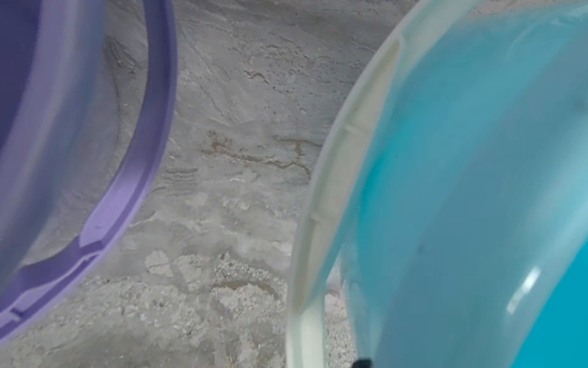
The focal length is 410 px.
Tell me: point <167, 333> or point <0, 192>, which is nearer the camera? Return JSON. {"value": "point <0, 192>"}
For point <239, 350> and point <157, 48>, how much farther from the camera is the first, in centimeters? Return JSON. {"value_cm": 10.4}
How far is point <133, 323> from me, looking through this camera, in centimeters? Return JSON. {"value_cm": 25.1}
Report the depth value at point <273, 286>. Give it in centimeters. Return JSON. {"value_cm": 26.7}
